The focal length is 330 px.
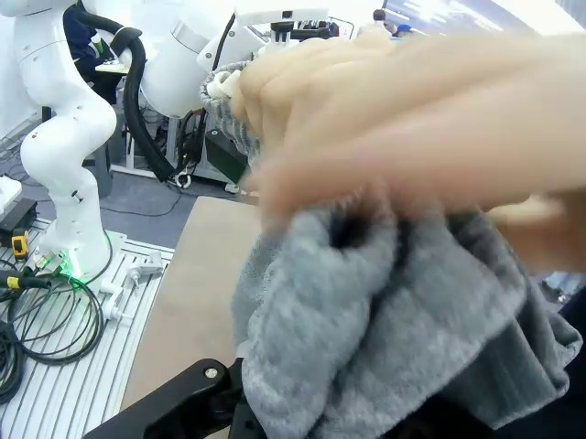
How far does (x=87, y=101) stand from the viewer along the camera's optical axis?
0.535 metres

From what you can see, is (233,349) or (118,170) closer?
(233,349)

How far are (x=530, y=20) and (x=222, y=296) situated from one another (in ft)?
15.919

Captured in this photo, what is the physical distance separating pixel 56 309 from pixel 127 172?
80.00 inches

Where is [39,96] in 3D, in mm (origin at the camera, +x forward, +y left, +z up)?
(467, 485, 252)

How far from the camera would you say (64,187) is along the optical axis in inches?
21.09

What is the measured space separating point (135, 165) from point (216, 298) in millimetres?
2177

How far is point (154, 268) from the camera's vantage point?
2.500ft

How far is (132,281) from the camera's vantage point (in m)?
0.733

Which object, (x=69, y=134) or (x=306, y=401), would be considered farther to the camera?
(x=69, y=134)

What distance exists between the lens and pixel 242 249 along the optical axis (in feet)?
2.386

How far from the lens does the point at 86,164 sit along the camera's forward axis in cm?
204.4

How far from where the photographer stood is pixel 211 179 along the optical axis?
249.3 centimetres

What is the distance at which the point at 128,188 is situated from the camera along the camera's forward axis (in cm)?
221.9

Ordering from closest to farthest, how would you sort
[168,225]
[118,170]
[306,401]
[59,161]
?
[306,401]
[59,161]
[168,225]
[118,170]

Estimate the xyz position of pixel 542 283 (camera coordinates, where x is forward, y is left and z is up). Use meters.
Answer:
(2.651, -2.515, -0.558)

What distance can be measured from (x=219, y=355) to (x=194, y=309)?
0.102m

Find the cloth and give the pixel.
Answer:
[366,320]
